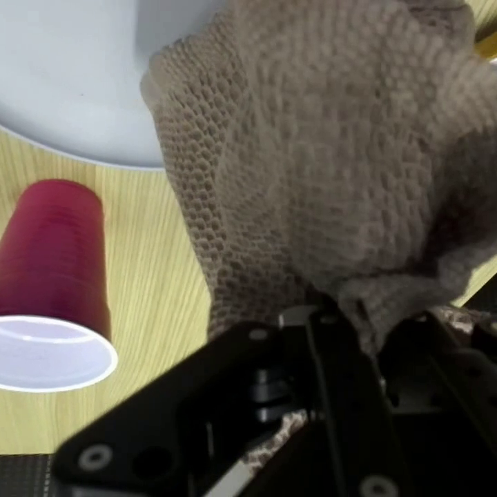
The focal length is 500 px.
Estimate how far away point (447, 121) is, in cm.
12.6
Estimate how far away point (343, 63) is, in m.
0.13
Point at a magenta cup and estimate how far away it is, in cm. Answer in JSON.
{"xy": [47, 268], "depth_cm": 28.7}
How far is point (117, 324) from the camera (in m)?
0.50
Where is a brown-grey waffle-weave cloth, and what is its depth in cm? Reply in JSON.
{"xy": [332, 152], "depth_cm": 13.1}
